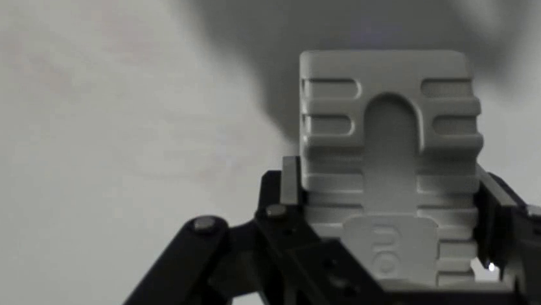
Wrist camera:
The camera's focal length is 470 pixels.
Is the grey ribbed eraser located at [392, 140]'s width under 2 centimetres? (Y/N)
N
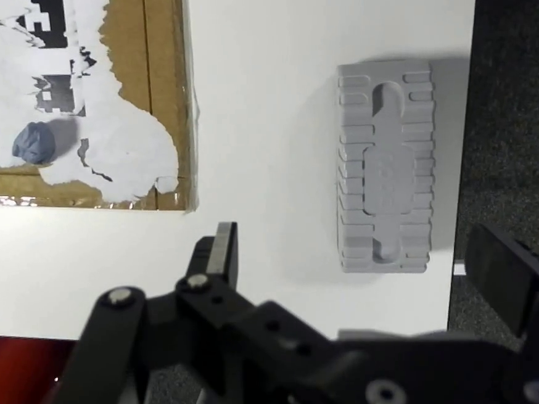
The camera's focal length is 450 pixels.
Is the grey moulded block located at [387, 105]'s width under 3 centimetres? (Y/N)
N
